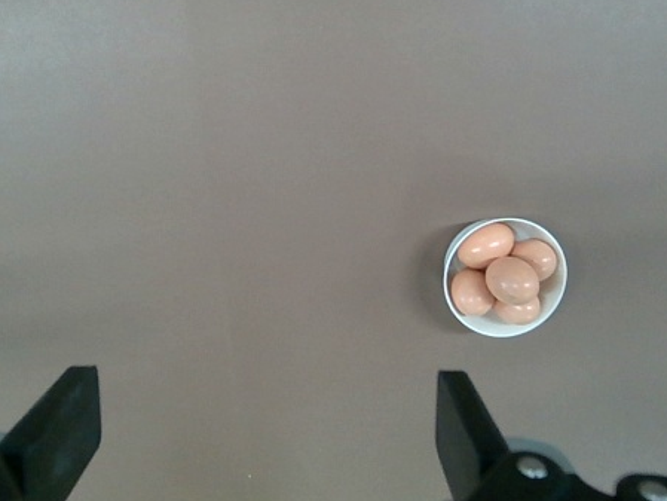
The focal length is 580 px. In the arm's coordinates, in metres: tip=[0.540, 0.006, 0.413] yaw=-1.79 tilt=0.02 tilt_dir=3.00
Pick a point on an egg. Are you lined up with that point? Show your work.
Egg: at (490, 244)
Spot straight below the gripper: (296, 178)
Error right in the picture ~ 0.186 m
Error up in the picture ~ -0.060 m
Picture right, in the arm's axes = (cos(yaw), sin(yaw)) = (cos(-1.79), sin(-1.79)) = (-0.217, -0.976)
Picture up, in the arm's axes = (-sin(yaw), cos(yaw)) = (0.976, -0.217)
Move = error right * picture right + error up * picture up = 0.186 * (-0.217, -0.976) + (-0.060) * (0.976, -0.217) = (-0.099, -0.169) m
Goal = tip + move = (0.540, 0.006) + (-0.099, -0.169) = (0.441, -0.163) m
Distance to move = sqrt((-0.099)**2 + (-0.169)**2) = 0.196 m
Lined up (within 0.02 m)? 0.196 >= 0.02, so no
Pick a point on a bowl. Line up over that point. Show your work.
Bowl: at (487, 323)
Spot straight below the gripper: (296, 178)
Error right in the picture ~ 0.185 m
Error up in the picture ~ -0.138 m
Picture right, in the arm's axes = (cos(yaw), sin(yaw)) = (cos(-1.79), sin(-1.79)) = (-0.217, -0.976)
Picture up, in the arm's axes = (-sin(yaw), cos(yaw)) = (0.976, -0.217)
Move = error right * picture right + error up * picture up = 0.185 * (-0.217, -0.976) + (-0.138) * (0.976, -0.217) = (-0.175, -0.151) m
Goal = tip + move = (0.540, 0.006) + (-0.175, -0.151) = (0.365, -0.145) m
Distance to move = sqrt((-0.175)**2 + (-0.151)**2) = 0.231 m
Lined up already (within 0.02 m)? 0.231 >= 0.02, so no
